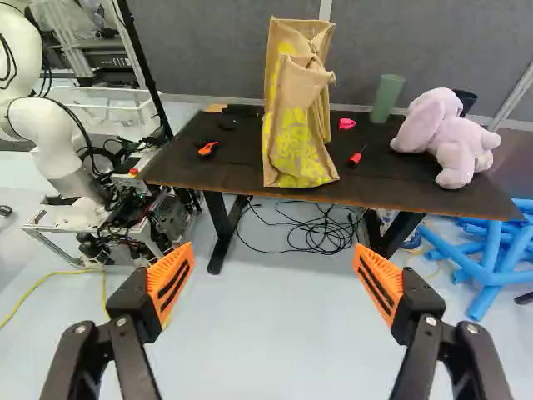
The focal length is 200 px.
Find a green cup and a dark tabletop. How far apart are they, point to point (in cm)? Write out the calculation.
Green cup: pixel (387, 97), depth ≈ 81.9 cm
Dark tabletop: pixel (204, 170), depth ≈ 61.2 cm
Gap in the image plane ≈ 76.7 cm
Depth gap = 81.9 - 61.2 = 20.7 cm
Distance = √(gap in the image plane² + depth gap²) = √(76.7² + 20.7²) = 79.4 cm
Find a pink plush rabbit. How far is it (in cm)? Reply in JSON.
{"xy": [446, 138], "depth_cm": 56.0}
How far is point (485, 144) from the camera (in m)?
0.517
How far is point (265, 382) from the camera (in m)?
0.755
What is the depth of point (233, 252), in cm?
112.6
